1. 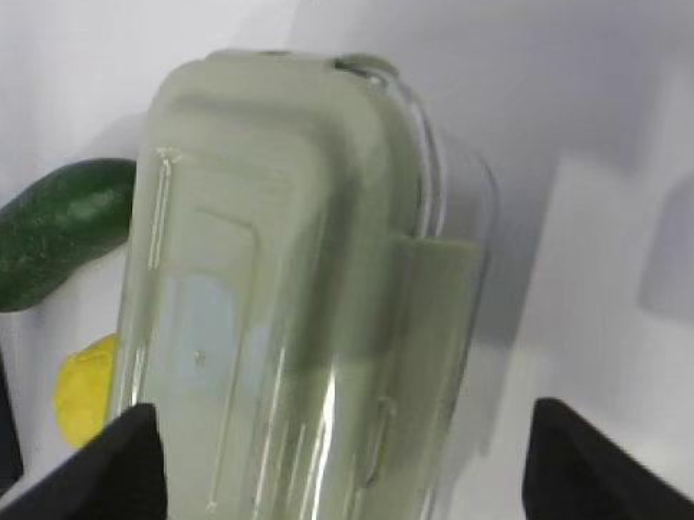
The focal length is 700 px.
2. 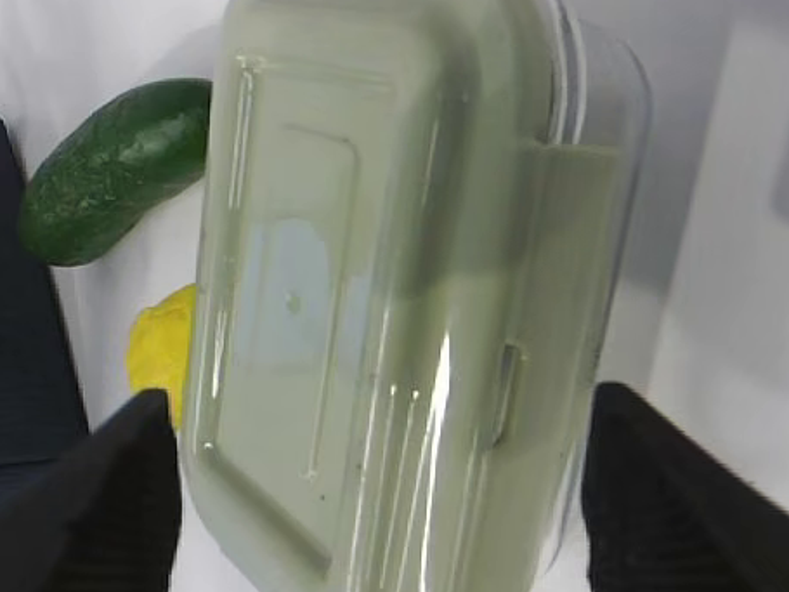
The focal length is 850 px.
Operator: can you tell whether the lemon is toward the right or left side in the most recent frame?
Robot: Left.
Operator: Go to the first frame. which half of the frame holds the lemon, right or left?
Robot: Left.
